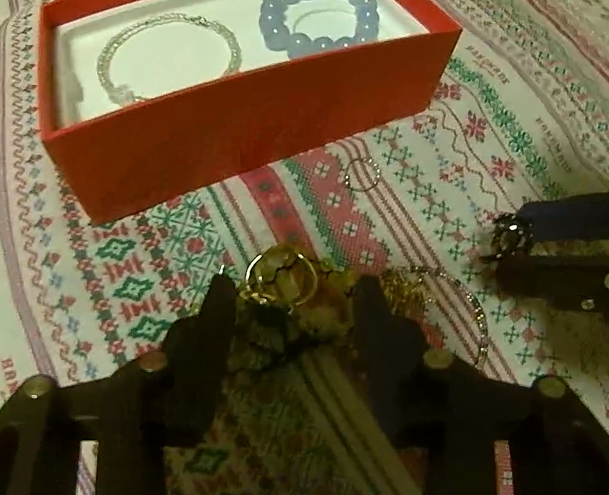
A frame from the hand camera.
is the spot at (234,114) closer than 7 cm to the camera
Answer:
No
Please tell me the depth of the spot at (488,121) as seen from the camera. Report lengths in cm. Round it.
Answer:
20 cm
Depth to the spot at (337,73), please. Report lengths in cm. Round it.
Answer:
14 cm
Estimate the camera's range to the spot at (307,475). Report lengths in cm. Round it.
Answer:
13 cm
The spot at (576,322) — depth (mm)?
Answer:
156 mm
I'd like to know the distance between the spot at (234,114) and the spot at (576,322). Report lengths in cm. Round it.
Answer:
18 cm
